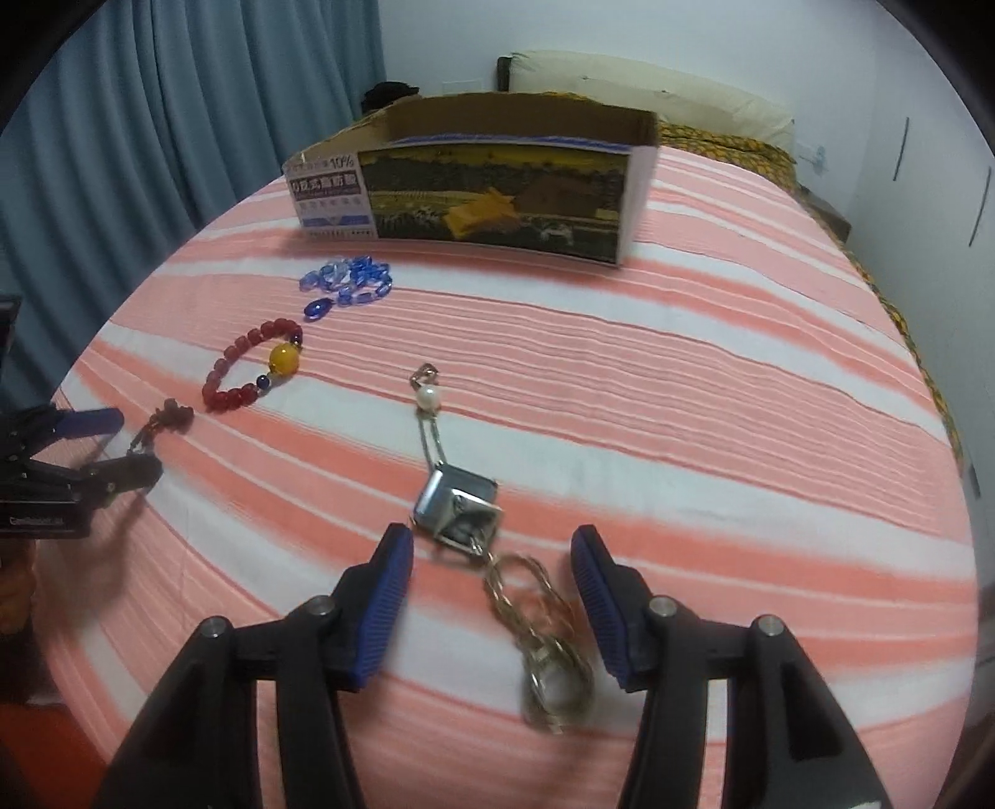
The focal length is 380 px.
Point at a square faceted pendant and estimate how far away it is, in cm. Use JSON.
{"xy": [454, 506], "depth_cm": 13.2}
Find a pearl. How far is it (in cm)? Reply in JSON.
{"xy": [430, 402], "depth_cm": 16.8}
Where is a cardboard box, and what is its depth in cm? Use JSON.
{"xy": [509, 170], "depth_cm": 19.5}
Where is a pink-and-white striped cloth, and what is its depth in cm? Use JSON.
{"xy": [720, 400], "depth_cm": 16.2}
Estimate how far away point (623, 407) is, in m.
0.163
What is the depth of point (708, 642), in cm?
6.6
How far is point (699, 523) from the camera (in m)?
0.129
